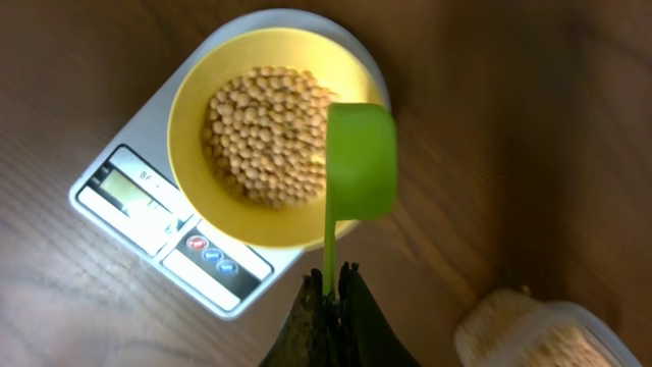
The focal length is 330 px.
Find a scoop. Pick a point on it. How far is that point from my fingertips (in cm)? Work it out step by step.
Where the fingertips would meet: pixel (322, 303), depth ~ 9.5 cm
Scoop: pixel (361, 138), depth ~ 10.8 cm
Ahead = object depth - fingertip depth = 10.8 - 9.5 = 1.3 cm
Right of the fingertips ~ 1.3 cm
Down from the fingertips ~ -4.9 cm
Distance = sqrt(ahead**2 + right**2 + down**2) = sqrt(1.3**2 + 1.3**2 + (-4.9)**2) = 5.2 cm
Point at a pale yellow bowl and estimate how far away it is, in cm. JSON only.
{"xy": [283, 228], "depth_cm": 20.3}
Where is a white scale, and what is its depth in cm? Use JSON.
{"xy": [125, 195], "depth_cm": 22.8}
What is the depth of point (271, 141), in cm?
20.6
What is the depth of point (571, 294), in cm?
33.5
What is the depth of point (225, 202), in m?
0.197
